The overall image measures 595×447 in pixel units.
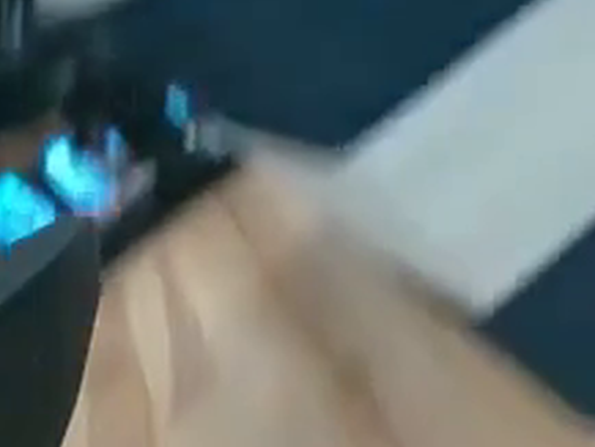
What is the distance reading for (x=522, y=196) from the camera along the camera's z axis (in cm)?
24.2

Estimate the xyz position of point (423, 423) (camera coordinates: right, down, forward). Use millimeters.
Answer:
(54, 83, 387)

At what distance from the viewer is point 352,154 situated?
229 mm

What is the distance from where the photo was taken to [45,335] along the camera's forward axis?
0.093 metres

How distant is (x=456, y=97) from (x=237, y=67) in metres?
0.057

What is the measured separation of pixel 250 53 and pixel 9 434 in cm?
14.0

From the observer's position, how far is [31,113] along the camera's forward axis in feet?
1.870

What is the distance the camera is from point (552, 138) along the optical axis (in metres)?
0.238

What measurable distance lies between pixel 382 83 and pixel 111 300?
1.714ft

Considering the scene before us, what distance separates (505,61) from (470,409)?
19.1 centimetres

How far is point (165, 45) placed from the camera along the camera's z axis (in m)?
0.211

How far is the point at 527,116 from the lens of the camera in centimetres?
23.4

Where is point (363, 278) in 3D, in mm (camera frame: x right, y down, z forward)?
(37, 29, 505)

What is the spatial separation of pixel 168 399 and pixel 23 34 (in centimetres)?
24.4

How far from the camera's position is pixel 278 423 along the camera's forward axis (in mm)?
453

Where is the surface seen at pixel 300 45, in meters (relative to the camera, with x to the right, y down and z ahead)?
(0.001, -0.043, 0.213)

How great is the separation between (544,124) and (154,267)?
514 millimetres

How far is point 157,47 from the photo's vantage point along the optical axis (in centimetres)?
21.1
